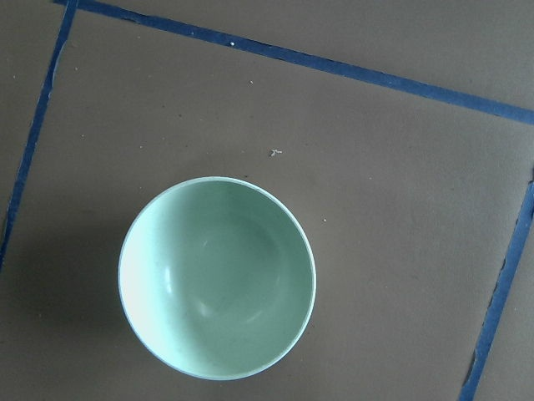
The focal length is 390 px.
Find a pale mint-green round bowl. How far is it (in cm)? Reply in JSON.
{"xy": [218, 267], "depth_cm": 30.2}
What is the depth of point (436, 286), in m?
0.292
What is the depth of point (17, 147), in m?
0.337
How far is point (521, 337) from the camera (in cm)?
28.3
